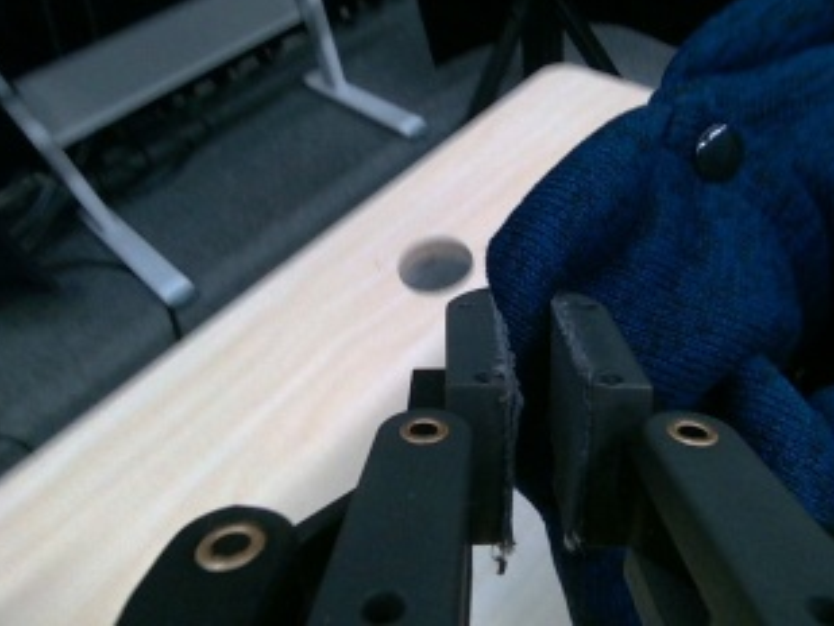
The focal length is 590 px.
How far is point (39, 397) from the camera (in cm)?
125.2
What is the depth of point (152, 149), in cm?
181.5
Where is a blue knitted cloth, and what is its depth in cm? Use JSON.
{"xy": [808, 284], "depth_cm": 14.2}
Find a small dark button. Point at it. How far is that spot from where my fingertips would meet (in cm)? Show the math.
Where the fingertips would meet: pixel (519, 341), depth ≈ 11.4 cm
Small dark button: pixel (719, 147), depth ≈ 13.5 cm
Ahead = object depth - fingertip depth = 13.5 - 11.4 = 2.1 cm
Right of the fingertips ≈ 4.8 cm
Down from the fingertips ≈ -4.3 cm
Total distance = √(ahead² + right² + down²) = √(2.1² + 4.8² + (-4.3)²) = 6.8 cm
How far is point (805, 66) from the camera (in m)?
0.140
